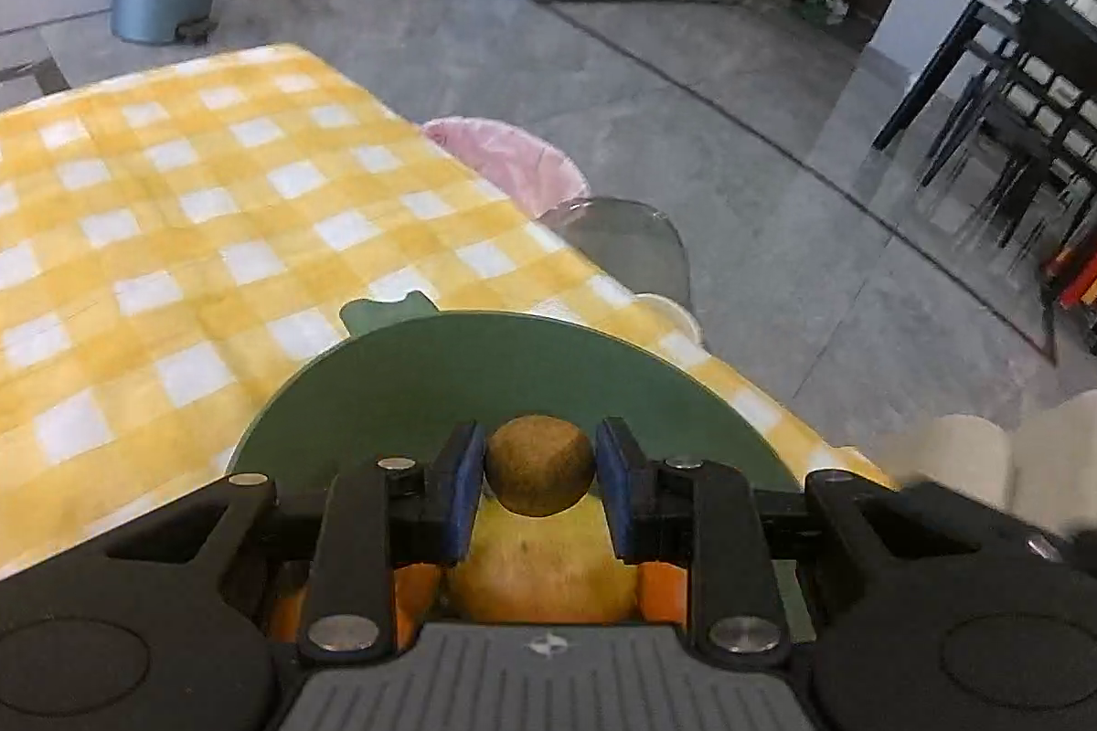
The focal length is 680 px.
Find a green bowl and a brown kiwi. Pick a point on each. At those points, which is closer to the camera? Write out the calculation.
Green bowl: pixel (453, 367), depth ≈ 24.0 cm
Brown kiwi: pixel (540, 465), depth ≈ 13.2 cm
Depths: 13.2 < 24.0
Closer: brown kiwi
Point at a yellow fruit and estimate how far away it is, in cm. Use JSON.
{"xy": [545, 568], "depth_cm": 19.9}
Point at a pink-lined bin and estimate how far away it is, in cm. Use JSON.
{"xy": [508, 157], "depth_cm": 90.7}
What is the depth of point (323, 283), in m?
0.334
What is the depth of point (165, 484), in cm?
22.1
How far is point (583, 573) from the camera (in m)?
0.201
